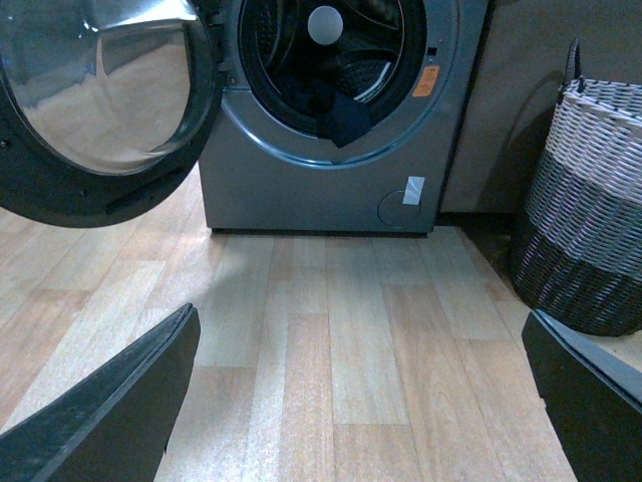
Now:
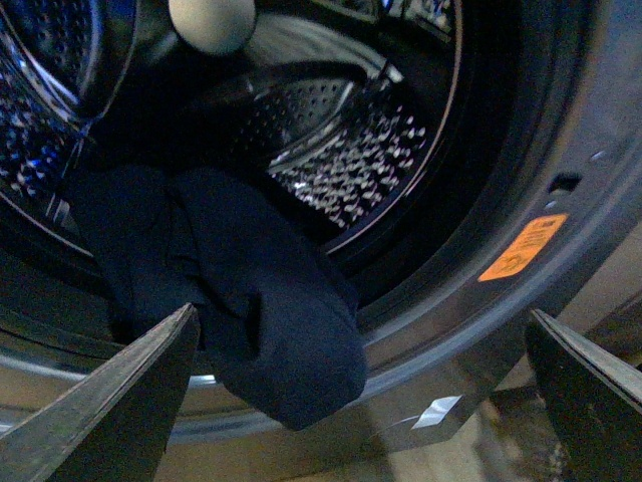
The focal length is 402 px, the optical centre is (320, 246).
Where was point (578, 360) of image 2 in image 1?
on the gripper
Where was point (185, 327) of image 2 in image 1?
on the gripper
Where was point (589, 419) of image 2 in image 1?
on the gripper
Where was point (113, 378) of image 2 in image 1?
on the gripper
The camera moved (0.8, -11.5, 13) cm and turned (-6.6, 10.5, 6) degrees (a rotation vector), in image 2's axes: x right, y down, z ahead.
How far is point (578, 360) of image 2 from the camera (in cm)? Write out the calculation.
Match in image 1: it moves with the camera, so can't triangulate
Estimated depth ≈ 8.0 cm
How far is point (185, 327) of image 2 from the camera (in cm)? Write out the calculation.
Match in image 1: it moves with the camera, so can't triangulate
Estimated depth ≈ 9.1 cm
